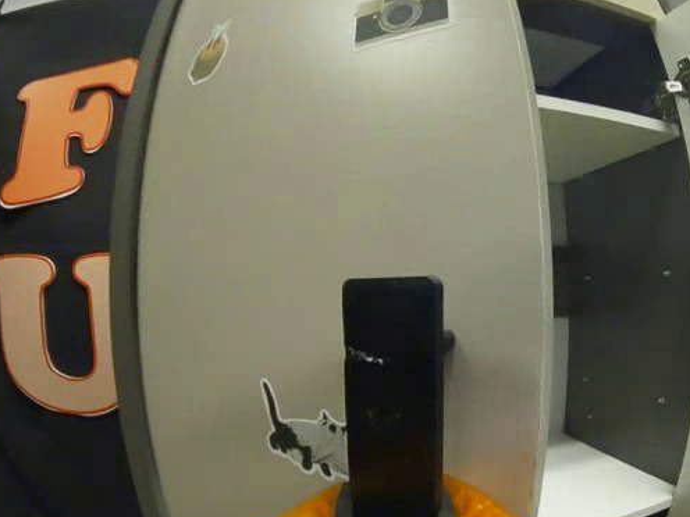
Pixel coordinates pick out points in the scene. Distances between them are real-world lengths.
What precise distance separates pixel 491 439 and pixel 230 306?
120 mm

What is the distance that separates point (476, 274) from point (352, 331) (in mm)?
51

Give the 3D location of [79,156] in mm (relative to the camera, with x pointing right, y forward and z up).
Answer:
(-399, 568, 177)

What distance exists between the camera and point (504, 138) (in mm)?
140

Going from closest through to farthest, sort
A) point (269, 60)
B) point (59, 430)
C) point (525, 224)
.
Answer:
point (525, 224) < point (269, 60) < point (59, 430)

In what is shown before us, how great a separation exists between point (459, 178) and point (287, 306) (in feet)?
0.277

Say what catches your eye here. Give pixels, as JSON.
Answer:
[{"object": "shoe cabinet", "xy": [591, 135]}]

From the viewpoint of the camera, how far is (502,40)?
5.55 inches

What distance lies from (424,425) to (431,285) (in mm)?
43

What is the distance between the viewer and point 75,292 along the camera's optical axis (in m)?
0.550

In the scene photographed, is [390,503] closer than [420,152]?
Yes

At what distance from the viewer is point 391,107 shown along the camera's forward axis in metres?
0.153

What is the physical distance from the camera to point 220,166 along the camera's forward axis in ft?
0.608

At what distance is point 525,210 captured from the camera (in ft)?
0.456

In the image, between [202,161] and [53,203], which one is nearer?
[202,161]

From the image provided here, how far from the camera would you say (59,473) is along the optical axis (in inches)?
20.22

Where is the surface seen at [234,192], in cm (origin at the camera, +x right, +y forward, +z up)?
(-4.7, 18.2, 3.2)

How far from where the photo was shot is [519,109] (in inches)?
5.48
